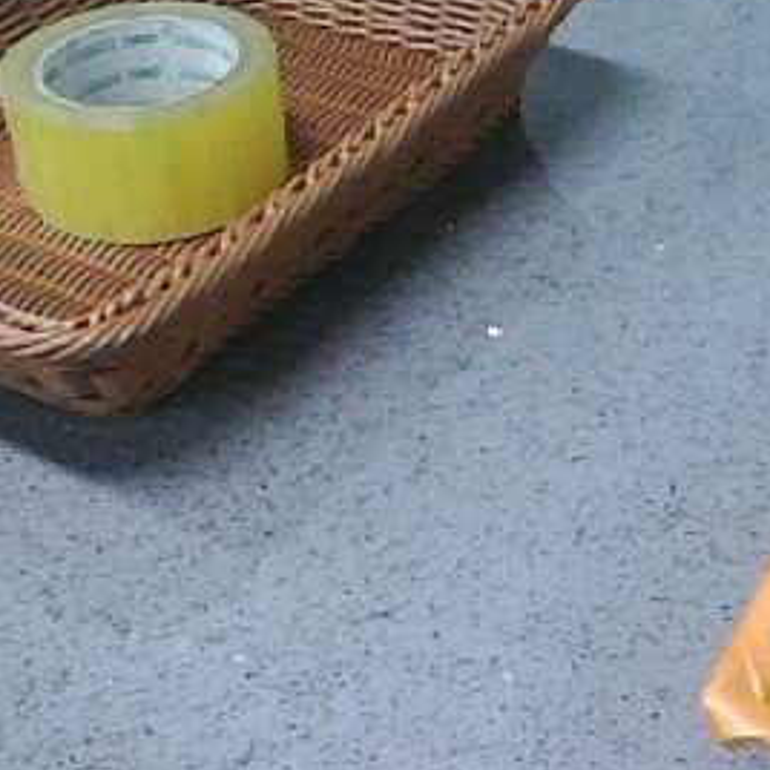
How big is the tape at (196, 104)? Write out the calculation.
True span: about 10.4 cm
Edge pixels: (12, 141), (279, 103)
Span in pixels = sqrt((279 - 12)^2 + (141 - 103)^2) = 270 px
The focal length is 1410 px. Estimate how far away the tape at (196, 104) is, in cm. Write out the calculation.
Depth = focal length * true span / span in pixels = 1410 * 10.4 / 270 = 54.3 cm
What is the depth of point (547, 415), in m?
0.49
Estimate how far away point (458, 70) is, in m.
0.53
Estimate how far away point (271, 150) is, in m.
0.56
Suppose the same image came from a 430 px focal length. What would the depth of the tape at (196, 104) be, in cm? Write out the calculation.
Depth = focal length * true span / span in pixels = 430 * 10.4 / 270 = 16.6 cm
